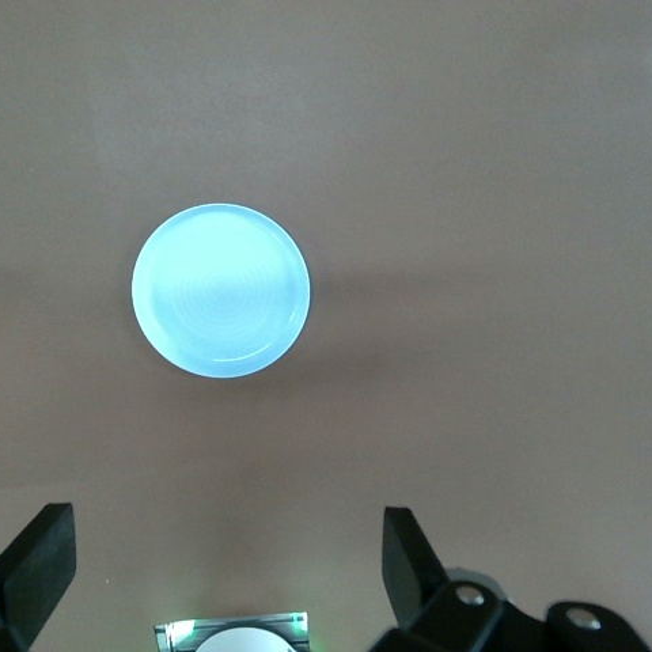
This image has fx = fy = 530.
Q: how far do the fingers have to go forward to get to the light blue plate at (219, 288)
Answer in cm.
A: 40.3
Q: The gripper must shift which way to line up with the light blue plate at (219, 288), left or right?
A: left
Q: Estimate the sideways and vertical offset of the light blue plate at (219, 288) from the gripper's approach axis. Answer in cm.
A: left 3.9, then up 5.5
